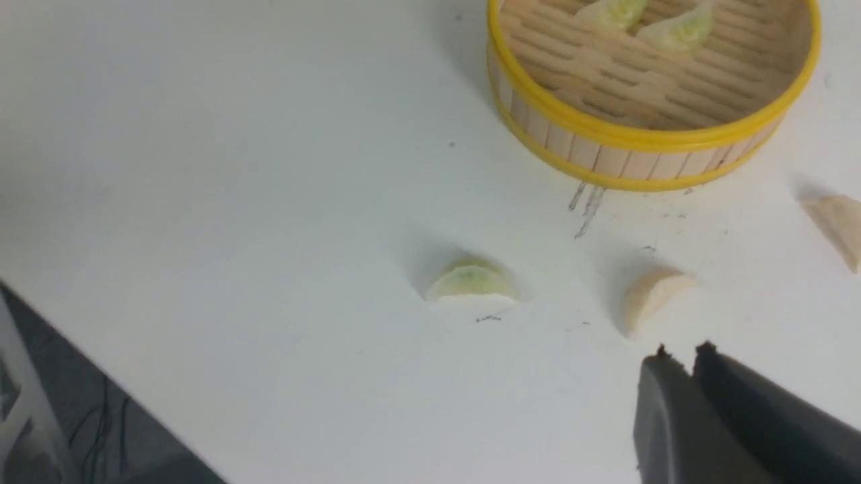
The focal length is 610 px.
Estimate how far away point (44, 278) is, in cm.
44.1
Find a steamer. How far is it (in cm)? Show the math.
Location: (638, 138)
Edge pixels: (493, 95), (799, 95)
Apparent size = 799 - 493 = 306 px
Real size ≈ 19.8 cm
Distance from the camera = focal length * real size / apparent size = 610 * 19.8 / 306 = 39.5 cm
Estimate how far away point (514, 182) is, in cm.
44.4
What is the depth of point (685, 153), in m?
0.388
